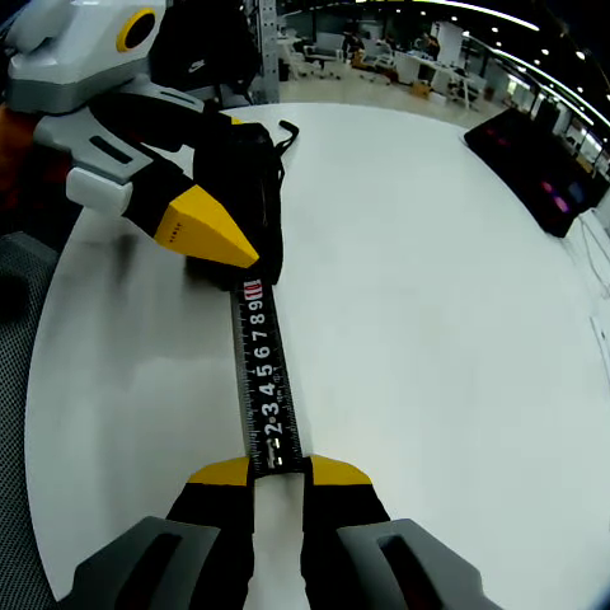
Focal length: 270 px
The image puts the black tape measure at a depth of 11.7 cm.
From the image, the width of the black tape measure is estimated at 2.2 cm.
